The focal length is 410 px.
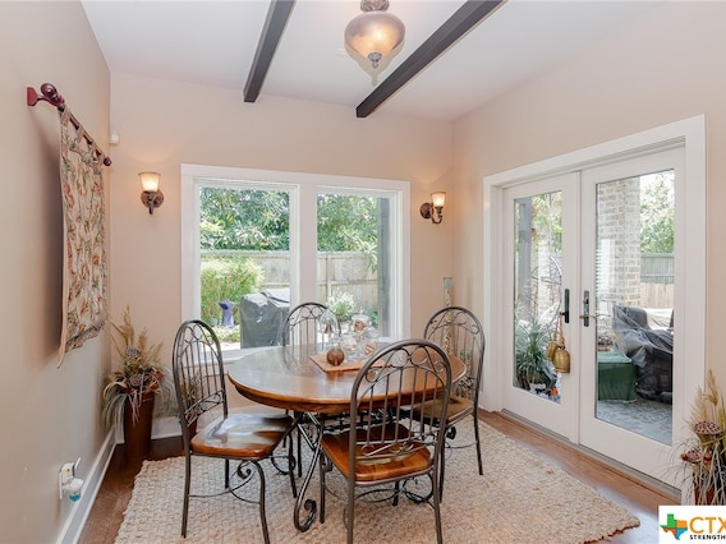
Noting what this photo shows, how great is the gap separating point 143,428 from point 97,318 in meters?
1.11

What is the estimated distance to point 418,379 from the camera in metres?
2.17

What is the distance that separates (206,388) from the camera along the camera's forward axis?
3376 millimetres

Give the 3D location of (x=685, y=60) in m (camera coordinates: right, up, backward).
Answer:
(1.75, 1.15, -2.24)

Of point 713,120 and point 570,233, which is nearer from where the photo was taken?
point 713,120

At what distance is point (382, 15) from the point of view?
5.67 feet

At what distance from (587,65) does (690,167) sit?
3.49 ft

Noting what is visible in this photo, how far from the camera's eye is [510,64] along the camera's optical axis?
9.87 ft

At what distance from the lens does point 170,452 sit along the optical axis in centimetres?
295

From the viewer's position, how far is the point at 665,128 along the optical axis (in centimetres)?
232

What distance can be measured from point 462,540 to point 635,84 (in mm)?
2737

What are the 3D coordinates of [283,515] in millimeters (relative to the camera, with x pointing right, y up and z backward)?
(-423, -1292, -2192)

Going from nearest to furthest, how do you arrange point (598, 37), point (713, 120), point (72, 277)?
point (72, 277), point (713, 120), point (598, 37)

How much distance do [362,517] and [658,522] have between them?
1.50m

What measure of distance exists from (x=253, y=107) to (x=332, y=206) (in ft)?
3.52

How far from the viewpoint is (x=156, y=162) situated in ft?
10.5

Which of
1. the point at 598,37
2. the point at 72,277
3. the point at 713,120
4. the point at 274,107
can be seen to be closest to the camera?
the point at 72,277

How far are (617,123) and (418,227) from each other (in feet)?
6.20

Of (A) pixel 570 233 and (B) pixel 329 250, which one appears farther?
(B) pixel 329 250

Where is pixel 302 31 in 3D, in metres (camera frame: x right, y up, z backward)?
(-0.38, 1.50, -2.58)

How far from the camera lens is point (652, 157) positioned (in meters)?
2.51

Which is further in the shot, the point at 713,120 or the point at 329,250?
the point at 329,250

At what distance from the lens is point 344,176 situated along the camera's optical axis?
380 centimetres
